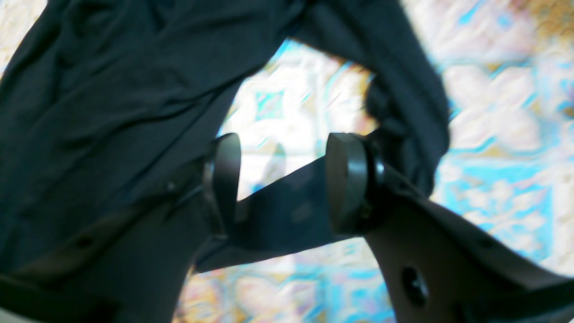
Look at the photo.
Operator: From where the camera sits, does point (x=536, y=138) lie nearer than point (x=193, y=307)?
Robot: yes
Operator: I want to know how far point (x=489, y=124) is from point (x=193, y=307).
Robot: About 289 mm apart.
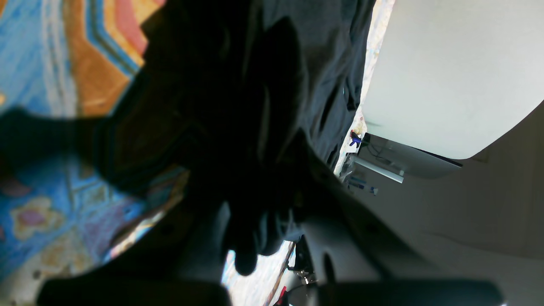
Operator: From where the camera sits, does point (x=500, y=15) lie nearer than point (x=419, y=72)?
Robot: yes
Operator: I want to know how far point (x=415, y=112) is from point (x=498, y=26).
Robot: About 347 mm apart.
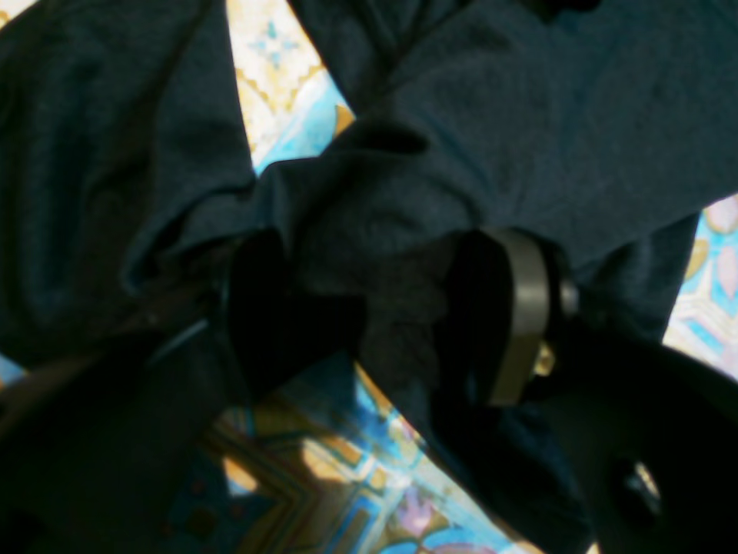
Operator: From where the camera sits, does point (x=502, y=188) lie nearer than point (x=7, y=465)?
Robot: no
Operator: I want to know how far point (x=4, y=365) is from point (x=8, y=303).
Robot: About 17 mm apart.
